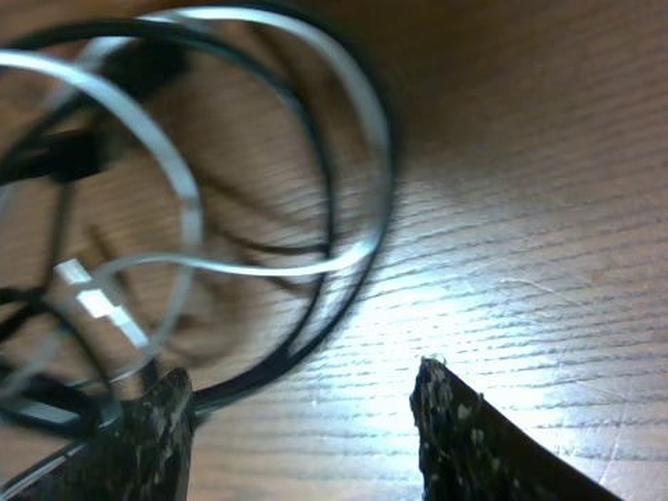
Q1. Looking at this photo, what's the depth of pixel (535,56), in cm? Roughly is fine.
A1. 13

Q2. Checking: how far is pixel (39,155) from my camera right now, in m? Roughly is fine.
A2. 0.17

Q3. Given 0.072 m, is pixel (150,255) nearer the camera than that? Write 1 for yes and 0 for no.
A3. 0

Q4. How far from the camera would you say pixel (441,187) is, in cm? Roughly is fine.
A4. 15

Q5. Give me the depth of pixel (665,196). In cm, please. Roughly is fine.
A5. 14

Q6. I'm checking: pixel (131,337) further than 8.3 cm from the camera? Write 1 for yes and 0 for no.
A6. 1

